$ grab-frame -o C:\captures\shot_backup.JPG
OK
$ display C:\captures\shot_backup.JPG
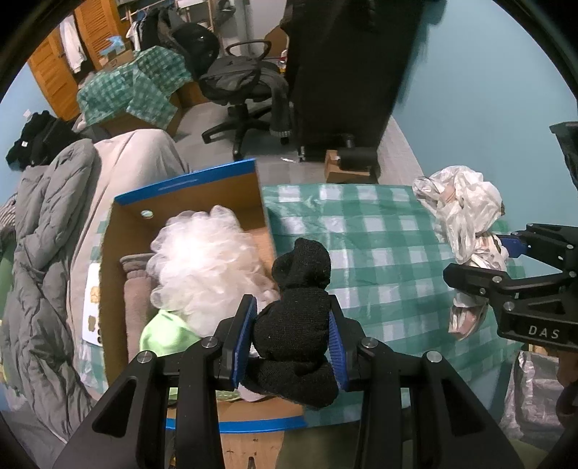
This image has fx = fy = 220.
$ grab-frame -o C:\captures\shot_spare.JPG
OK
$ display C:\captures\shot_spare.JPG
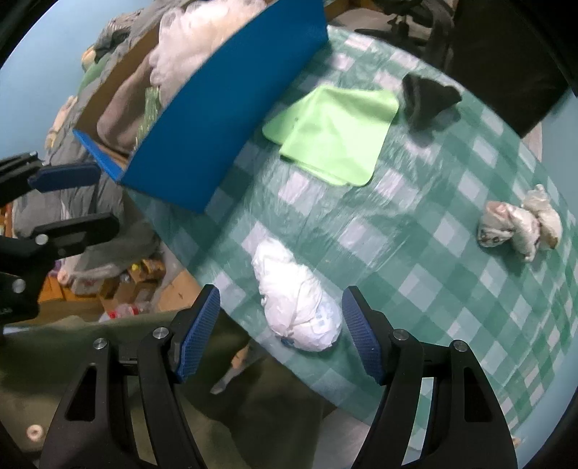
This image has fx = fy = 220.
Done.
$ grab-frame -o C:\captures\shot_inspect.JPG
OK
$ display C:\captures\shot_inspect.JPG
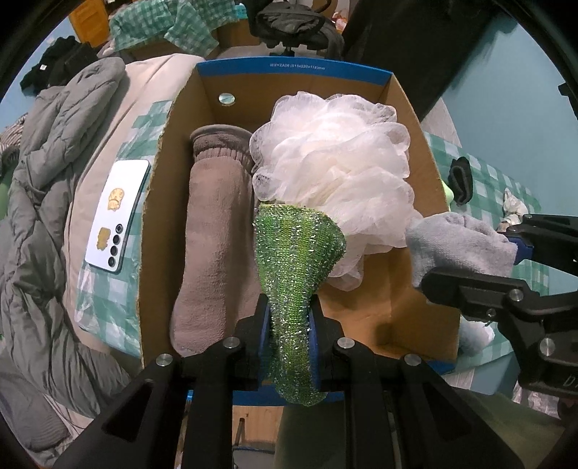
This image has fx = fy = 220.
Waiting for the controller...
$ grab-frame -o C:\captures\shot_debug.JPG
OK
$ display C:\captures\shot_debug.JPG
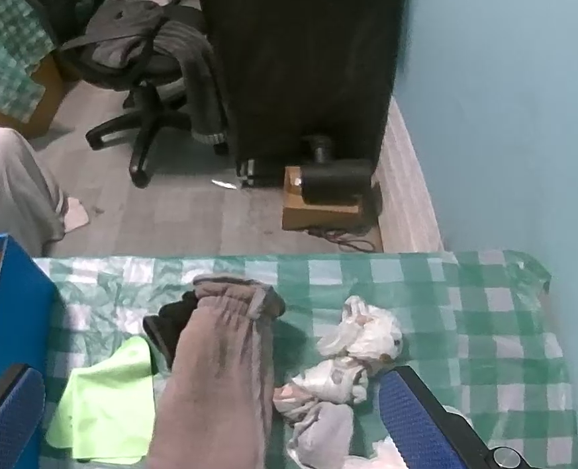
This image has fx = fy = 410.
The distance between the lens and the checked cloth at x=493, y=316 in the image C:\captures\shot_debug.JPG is 42 cm.
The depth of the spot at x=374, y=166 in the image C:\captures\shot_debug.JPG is 132 cm.
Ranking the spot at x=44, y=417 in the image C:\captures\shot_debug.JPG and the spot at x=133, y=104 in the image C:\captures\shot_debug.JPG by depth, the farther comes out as the spot at x=133, y=104 in the image C:\captures\shot_debug.JPG.
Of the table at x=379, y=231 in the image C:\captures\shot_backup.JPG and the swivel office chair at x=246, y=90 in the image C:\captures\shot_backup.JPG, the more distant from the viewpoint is the swivel office chair.
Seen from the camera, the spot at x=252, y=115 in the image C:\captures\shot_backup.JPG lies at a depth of 133 cm.
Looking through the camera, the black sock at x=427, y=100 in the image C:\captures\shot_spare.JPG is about 15 cm away.
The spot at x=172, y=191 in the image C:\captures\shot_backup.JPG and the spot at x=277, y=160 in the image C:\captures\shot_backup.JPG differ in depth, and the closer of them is the spot at x=172, y=191 in the image C:\captures\shot_backup.JPG.
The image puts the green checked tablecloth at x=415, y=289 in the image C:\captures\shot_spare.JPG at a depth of 17 cm.
